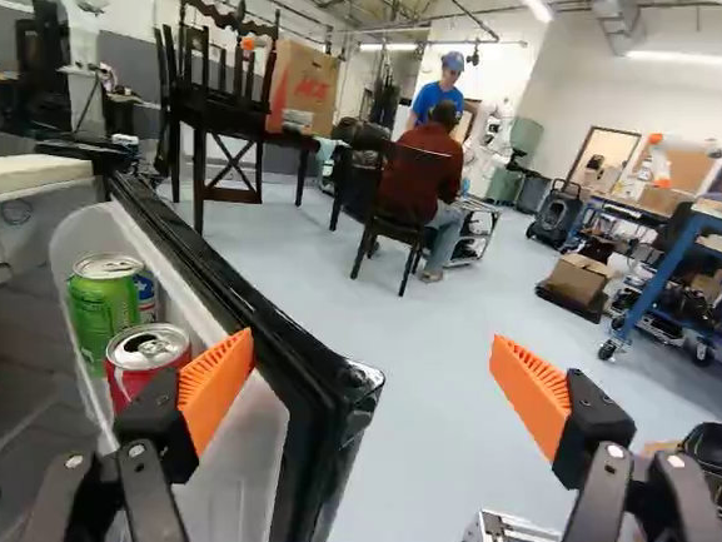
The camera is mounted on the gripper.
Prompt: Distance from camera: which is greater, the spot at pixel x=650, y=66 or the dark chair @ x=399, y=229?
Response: The farther one is the spot at pixel x=650, y=66.

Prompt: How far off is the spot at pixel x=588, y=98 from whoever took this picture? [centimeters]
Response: 558.4 centimeters from the camera.

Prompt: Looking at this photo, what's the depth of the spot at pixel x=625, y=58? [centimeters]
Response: Roughly 507.7 centimeters.

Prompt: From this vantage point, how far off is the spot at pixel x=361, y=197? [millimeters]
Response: About 3169 millimeters.

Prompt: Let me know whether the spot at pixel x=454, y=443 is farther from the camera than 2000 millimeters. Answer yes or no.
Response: no

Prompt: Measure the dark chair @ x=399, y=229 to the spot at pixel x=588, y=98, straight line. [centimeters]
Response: I get 642.7 centimeters.

